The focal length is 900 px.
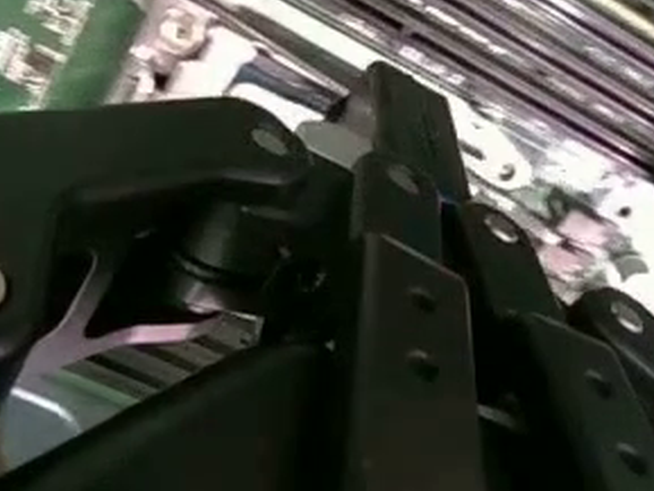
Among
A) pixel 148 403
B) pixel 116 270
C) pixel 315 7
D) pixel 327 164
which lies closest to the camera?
pixel 148 403

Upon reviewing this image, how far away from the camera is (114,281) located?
0.350ft

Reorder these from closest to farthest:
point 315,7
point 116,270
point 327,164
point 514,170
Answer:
point 116,270 < point 327,164 < point 315,7 < point 514,170

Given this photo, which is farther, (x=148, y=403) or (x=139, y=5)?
(x=139, y=5)

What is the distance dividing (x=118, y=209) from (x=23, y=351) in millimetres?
24

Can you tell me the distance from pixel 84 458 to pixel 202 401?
13 millimetres

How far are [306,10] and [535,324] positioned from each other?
108 millimetres

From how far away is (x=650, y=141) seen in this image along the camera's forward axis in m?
0.21

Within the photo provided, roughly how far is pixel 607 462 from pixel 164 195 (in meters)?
0.05

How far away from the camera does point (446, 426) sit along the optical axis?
0.257 feet

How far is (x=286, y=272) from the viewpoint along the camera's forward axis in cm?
11.1

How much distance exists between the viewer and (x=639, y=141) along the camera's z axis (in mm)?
207

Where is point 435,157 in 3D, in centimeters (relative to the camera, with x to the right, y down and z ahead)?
(1.6, -1.3, 13.5)

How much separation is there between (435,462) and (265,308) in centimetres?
4.3

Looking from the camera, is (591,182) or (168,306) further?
(591,182)

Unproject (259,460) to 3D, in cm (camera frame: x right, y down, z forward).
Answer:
(-0.6, 1.8, 7.6)

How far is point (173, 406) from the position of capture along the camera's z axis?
0.255 ft

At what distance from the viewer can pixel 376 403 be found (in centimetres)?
7.7

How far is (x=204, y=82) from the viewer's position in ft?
0.64

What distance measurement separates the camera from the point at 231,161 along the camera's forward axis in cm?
10.6

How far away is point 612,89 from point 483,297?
107 millimetres

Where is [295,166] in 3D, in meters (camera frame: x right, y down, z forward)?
(-0.004, -0.010, 0.112)

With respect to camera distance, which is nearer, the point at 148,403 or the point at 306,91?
the point at 148,403
